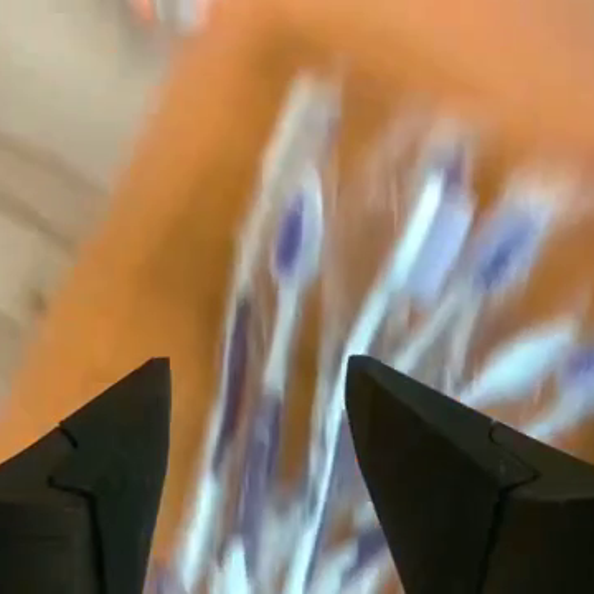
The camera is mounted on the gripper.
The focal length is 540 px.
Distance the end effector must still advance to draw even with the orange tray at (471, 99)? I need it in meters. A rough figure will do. Approximately 0.08 m.
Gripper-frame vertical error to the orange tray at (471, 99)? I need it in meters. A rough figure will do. Up: 0.05 m.
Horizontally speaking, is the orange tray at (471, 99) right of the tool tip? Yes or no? Yes.
